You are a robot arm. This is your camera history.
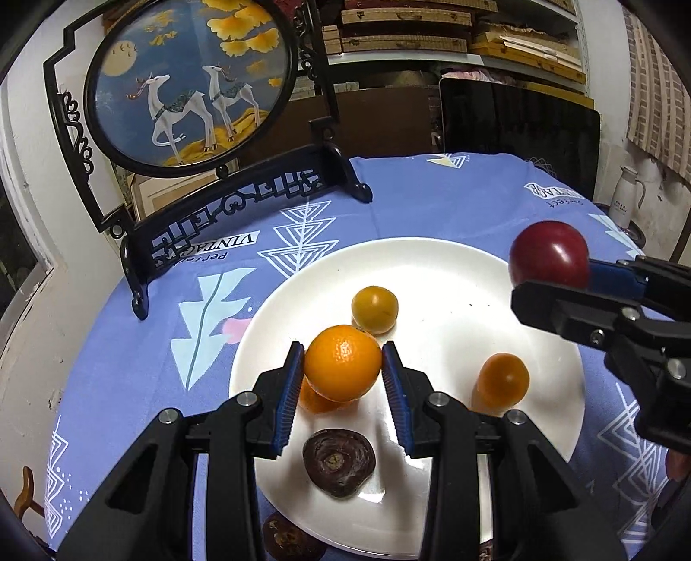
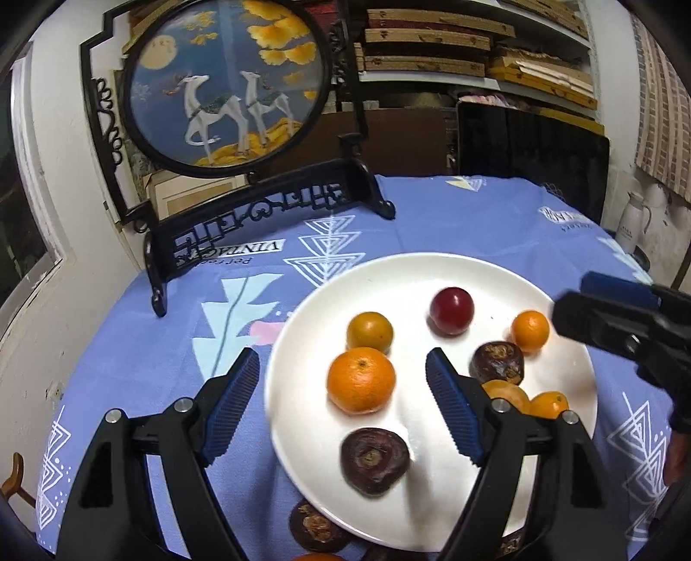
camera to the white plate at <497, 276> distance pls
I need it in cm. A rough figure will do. That's 23 cm.
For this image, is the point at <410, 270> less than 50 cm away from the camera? Yes.
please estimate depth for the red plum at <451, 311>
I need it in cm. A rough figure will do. The camera is 20 cm from the red plum at <451, 311>.
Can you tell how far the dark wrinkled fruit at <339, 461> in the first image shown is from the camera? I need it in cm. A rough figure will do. Close to 12 cm.
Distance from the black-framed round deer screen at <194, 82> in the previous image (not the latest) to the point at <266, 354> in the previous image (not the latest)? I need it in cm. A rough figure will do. Somewhere around 35 cm.
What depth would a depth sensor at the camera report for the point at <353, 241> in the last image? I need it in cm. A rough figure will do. 37 cm from the camera.
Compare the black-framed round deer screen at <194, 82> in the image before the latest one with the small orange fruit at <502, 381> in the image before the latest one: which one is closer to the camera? I'd say the small orange fruit.
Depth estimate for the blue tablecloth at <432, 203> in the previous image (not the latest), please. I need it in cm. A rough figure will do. It's about 37 cm away.
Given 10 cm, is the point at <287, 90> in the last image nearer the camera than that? No.
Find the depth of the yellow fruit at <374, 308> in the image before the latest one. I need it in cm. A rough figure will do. Somewhere near 19 cm.
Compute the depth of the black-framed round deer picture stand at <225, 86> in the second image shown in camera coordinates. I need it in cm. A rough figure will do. It's roughly 26 cm from the lens.
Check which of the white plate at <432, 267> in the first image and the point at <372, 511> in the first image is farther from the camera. That would be the white plate at <432, 267> in the first image.
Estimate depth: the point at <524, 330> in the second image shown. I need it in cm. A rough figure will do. Maybe 17 cm.
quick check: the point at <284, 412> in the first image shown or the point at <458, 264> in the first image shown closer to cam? Going with the point at <284, 412> in the first image shown.
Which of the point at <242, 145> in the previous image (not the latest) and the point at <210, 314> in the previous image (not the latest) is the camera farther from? The point at <242, 145> in the previous image (not the latest), by depth.
